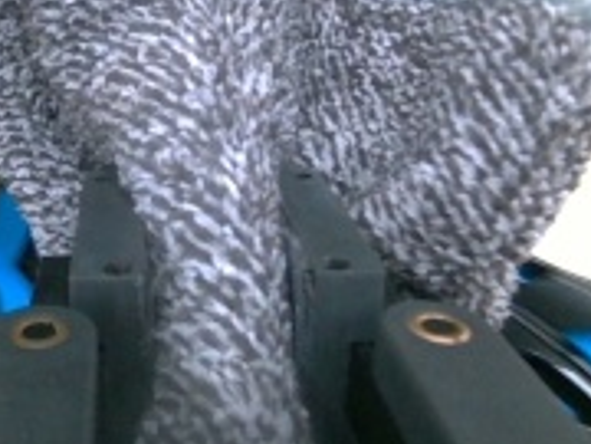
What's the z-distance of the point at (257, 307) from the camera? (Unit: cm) Maybe 7.8 cm.
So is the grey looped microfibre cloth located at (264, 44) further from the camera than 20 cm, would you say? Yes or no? no
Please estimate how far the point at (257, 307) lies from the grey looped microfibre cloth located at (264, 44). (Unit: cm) approx 3.4 cm
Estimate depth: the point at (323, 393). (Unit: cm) Close to 7.8 cm.
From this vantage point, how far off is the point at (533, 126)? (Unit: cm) Estimated at 8.7 cm.
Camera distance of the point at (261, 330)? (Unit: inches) I'd estimate 3.0 in.
